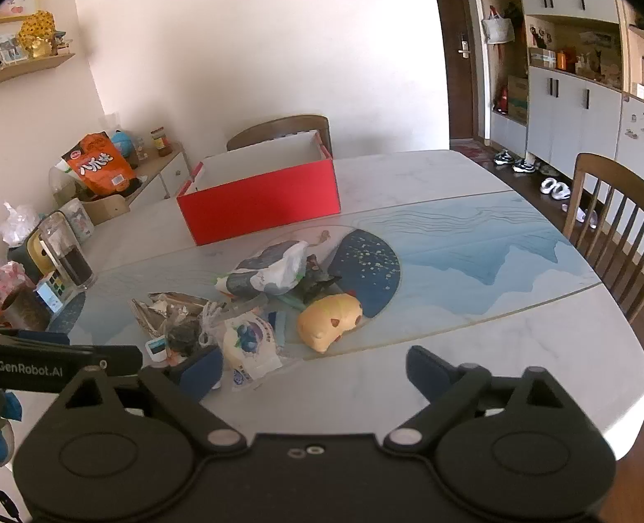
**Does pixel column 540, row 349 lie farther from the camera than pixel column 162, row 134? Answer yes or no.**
No

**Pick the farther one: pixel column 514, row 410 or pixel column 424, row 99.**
Pixel column 424, row 99

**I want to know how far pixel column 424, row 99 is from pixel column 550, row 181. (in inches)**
Approximately 61.1 inches

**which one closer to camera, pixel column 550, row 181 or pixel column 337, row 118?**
Pixel column 337, row 118

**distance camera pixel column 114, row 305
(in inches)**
Approximately 18.3 inches

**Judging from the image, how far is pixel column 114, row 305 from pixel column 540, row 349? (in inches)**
Approximately 25.7 inches

